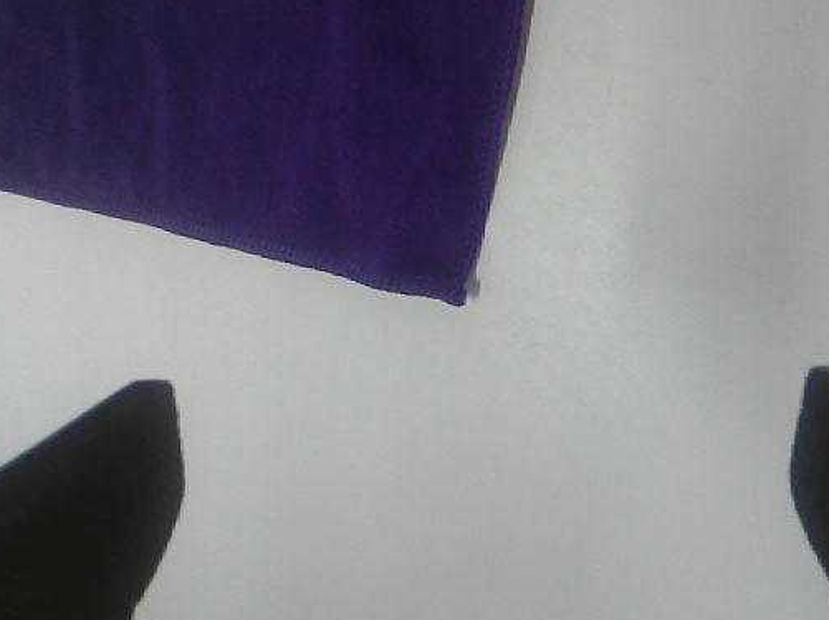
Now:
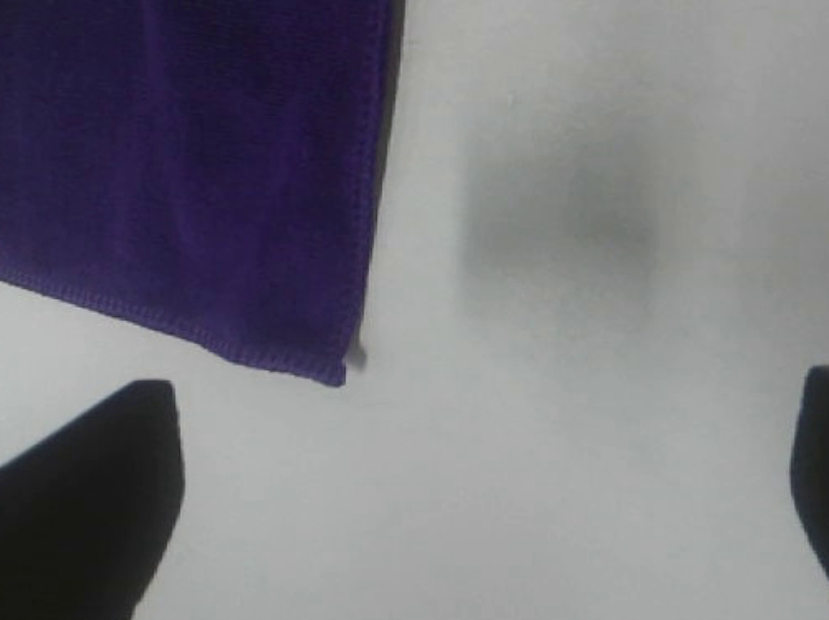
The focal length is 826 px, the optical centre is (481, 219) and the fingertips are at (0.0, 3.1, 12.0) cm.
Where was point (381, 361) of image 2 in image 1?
[493, 289]
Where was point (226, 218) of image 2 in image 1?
[378, 180]
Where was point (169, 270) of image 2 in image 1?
[327, 221]
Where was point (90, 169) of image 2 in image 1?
[269, 145]
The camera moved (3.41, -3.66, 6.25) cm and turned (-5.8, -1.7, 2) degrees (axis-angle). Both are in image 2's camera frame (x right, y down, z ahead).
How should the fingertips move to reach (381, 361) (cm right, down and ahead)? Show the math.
In image 1: (493, 289)
Lens distortion: small
With the camera's turn undone = (493, 289) rotated by (5.8, 1.7, -2) degrees = (518, 204)
Parallax in y = 204 - 361 = -157 px
Pixels from centre = 204 - 219 = -15 px
Depth = (focal length * move down - pixels from centre * move ahead) / parallax = (826 * (-3.66) - (-15) * 6.25) / (-157) = (-3023.16 - (-93.75)) / (-157) = -2929.41 / (-157) = 18.7 cm
Right of the camera = (x - centre x) * depth / focal length = (381 - 481) * 18.7 / 826 = -2.3 cm
Down from the camera = (y - centre y) * depth / focal length = (361 - 219) * 18.7 / 826 = 3.2 cm
From the fingertips = (right, down, depth) - fingertips = (-2.3, 3.2, 18.7) - (0.0, 3.1, 12.0) = (-2.3, 0.1, 6.7) cm
Would the fingertips close on that exact spot? no
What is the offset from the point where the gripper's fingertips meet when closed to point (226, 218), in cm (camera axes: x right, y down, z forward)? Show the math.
In image 1: (378, 180)
Lens distortion: small
With the camera's turn undone = (378, 180) rotated by (5.8, 1.7, -2) degrees = (399, 99)
Parallax in x = 399 - 226 = 173 px
Pixels from centre = 399 - 481 = -82 px
Depth = (focal length * move right - pixels from centre * move ahead) / parallax = (826 * 3.41 - (-82) * 6.25) / 173 = (2816.66 - (-512.5)) / 173 = 3329.16 / 173 = 19.2 cm
Right of the camera = (x - centre x) * depth / focal length = (226 - 481) * 19.2 / 826 = -5.9 cm
Down from the camera = (y - centre y) * depth / focal length = (218 - 219) * 19.2 / 826 = 0.0 cm
From the fingertips = (right, down, depth) - fingertips = (-5.9, 0.0, 19.2) - (0.0, 3.1, 12.0) = (-5.9, -3.1, 7.2) cm
Would the fingertips close on that exact spot? no
